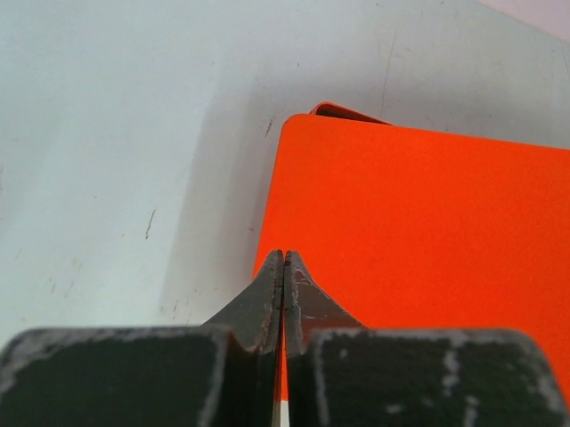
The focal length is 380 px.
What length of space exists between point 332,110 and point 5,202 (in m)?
0.27

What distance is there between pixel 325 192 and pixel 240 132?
12.1cm

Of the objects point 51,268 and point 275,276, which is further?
point 51,268

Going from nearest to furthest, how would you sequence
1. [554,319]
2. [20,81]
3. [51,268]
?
1. [554,319]
2. [51,268]
3. [20,81]

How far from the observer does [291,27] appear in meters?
0.40

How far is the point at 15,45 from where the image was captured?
320mm

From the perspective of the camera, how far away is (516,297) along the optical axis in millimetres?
263

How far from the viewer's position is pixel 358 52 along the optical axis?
0.41 metres

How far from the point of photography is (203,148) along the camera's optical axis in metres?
0.34

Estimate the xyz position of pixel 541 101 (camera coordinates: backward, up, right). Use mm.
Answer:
(-463, 137, 315)

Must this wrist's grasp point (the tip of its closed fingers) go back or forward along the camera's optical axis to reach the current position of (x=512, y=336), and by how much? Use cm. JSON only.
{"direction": "back", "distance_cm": 11.6}

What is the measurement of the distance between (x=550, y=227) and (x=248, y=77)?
0.28 meters

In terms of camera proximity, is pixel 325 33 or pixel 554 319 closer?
pixel 554 319

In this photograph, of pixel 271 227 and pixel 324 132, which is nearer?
pixel 271 227

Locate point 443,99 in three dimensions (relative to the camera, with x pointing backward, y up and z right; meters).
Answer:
(-0.423, 0.128, 0.176)

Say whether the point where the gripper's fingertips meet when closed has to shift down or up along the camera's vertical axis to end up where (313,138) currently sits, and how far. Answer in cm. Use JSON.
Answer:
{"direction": "up", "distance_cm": 7.4}

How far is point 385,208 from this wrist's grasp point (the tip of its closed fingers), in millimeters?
144

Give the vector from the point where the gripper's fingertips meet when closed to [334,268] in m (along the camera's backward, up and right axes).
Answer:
(-0.108, -0.019, 0.033)

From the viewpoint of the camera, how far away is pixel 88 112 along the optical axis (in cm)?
32.2

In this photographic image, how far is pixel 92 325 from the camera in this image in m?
0.28

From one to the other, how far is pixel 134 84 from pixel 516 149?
322 millimetres

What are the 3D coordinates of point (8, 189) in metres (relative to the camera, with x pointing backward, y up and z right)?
(-0.293, 0.019, -0.212)

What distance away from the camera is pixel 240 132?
0.35m

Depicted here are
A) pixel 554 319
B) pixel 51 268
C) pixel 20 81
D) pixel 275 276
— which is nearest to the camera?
pixel 275 276

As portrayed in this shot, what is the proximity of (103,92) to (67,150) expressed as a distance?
0.199 feet

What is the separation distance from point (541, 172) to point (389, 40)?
0.23 m

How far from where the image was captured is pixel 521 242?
10.76 inches
